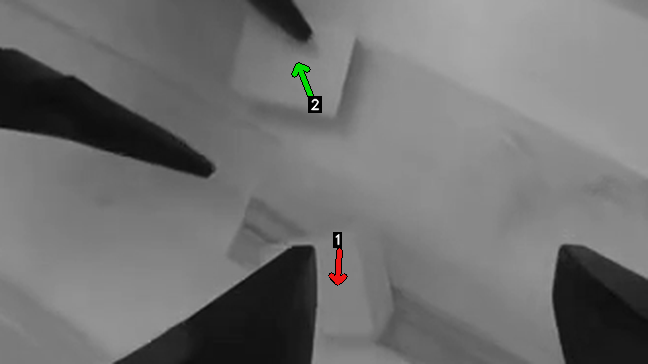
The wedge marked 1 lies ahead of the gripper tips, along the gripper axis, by 64 millimeters.
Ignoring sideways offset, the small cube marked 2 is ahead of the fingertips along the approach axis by 109 millimeters.
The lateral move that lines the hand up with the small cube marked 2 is 36 millimeters to the left.
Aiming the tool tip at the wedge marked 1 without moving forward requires 22 millimeters to the left and 40 millimeters down.
